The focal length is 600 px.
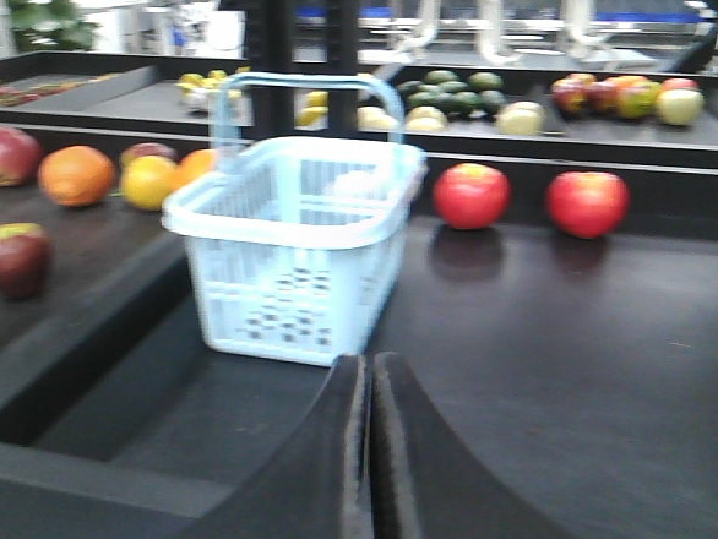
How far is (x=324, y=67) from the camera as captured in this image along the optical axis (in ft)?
3.16

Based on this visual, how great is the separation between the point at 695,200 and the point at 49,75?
1.94m

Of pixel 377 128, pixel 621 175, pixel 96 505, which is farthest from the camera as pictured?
pixel 377 128

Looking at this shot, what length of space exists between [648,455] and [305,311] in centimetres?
29.8

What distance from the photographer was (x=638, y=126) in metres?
1.38

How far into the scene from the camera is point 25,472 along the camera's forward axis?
36.9 cm

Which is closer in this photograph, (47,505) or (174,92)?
(47,505)

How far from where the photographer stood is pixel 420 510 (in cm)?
6.9

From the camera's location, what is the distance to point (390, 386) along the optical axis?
0.335 ft

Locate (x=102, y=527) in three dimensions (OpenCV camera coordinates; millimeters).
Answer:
(-148, 149, 362)

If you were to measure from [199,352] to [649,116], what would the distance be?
1.30 m

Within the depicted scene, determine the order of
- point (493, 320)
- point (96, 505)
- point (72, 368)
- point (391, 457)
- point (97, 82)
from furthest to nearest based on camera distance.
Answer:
1. point (97, 82)
2. point (493, 320)
3. point (72, 368)
4. point (96, 505)
5. point (391, 457)

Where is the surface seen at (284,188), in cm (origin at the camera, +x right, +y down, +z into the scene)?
(-9.2, -10.1, 75.2)

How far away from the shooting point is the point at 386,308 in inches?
26.41

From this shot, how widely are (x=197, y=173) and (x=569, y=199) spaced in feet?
1.72

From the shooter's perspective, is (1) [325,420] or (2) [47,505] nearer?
(1) [325,420]

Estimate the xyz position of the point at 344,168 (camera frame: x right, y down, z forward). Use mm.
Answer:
(-18, -123, 735)

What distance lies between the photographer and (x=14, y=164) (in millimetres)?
1017

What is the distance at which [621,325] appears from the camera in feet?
2.09

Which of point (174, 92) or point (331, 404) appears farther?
point (174, 92)

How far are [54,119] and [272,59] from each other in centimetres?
51.3

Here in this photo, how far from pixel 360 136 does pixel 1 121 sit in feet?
2.50

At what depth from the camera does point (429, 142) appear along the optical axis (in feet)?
3.46
